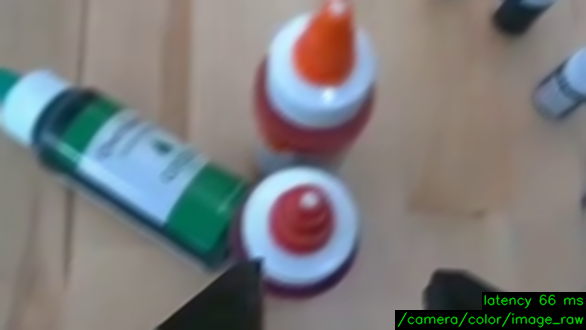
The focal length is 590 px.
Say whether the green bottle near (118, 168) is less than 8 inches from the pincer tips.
yep

